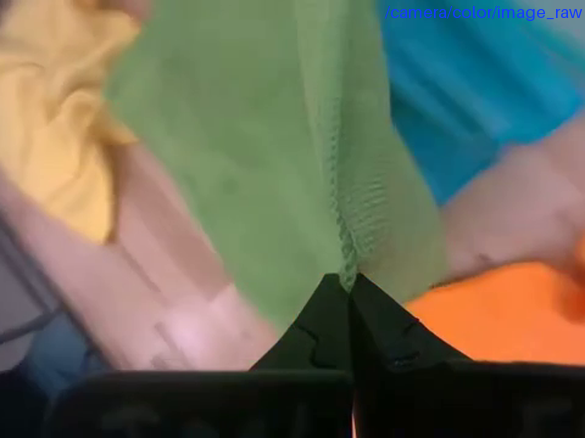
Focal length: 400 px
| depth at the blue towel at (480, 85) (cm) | 24 |
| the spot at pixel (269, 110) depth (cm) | 32 |
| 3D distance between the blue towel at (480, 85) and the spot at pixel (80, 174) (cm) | 41 |
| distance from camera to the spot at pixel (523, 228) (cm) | 27 |
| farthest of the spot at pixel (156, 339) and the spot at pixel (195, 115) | spot at pixel (156, 339) |
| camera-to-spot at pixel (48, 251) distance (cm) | 50 |
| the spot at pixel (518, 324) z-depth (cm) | 27 |
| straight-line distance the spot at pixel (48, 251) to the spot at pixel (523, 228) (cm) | 52 |
